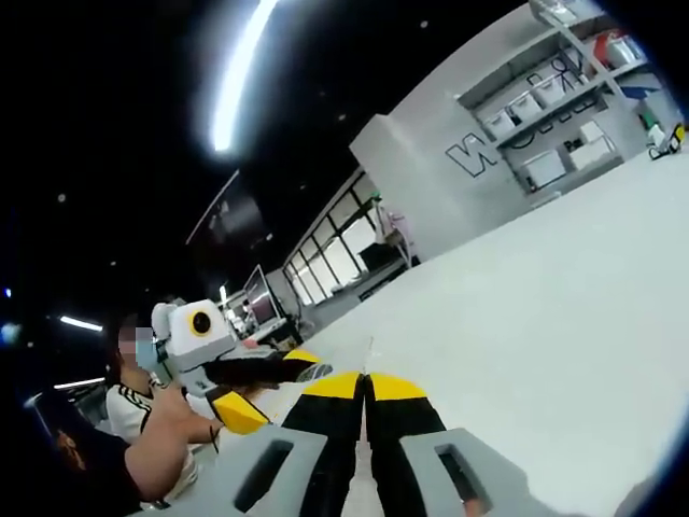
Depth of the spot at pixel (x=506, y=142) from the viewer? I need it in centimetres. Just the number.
156
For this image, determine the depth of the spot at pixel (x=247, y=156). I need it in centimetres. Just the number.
226
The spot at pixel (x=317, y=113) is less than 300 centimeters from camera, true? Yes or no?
Yes
